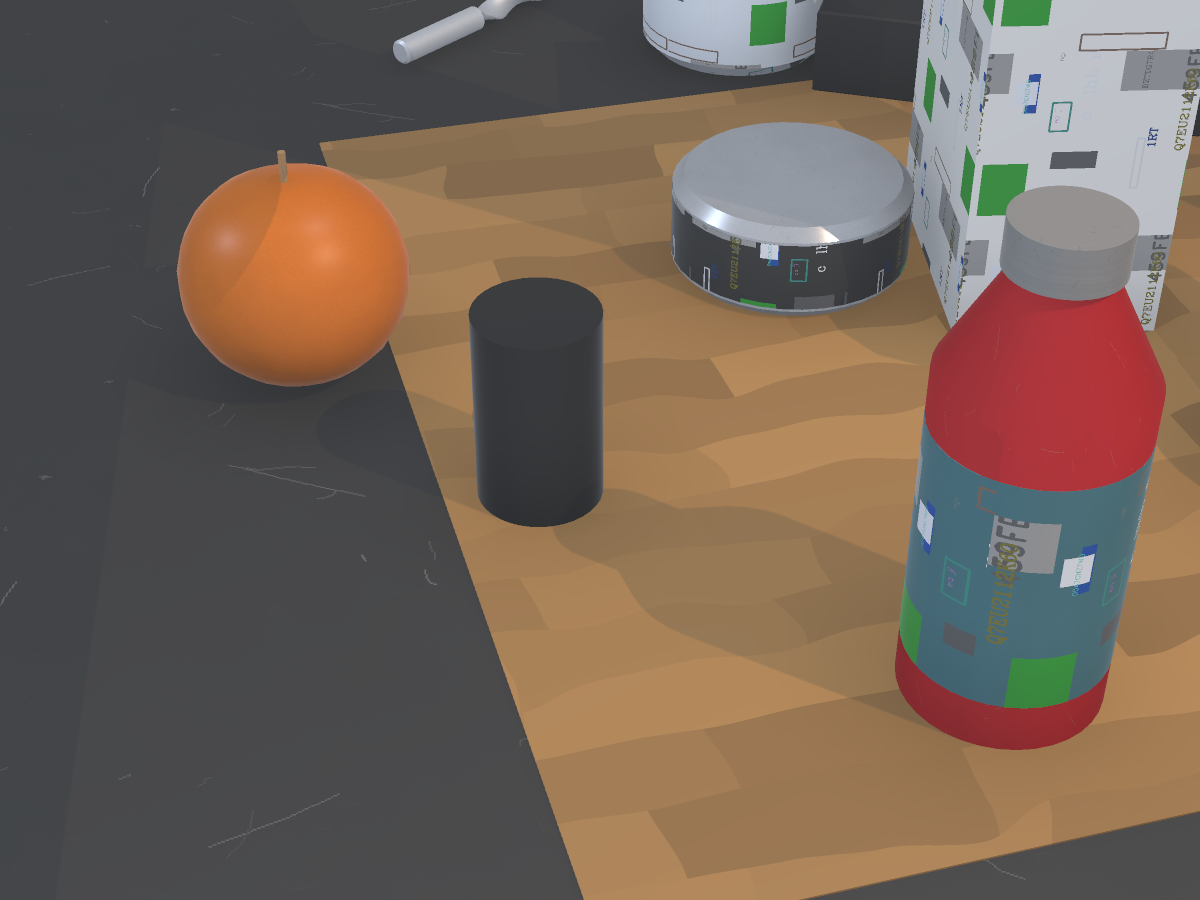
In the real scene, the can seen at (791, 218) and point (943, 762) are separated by 8.8 inches, point to point.
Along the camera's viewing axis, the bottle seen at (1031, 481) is 18.2 inches out.
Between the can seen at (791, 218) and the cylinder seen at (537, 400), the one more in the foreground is the cylinder.
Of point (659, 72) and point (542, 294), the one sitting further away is point (659, 72).
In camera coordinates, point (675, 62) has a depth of 33.2 inches.
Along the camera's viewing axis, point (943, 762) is 20.0 inches out.
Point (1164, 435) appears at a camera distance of 24.6 inches.
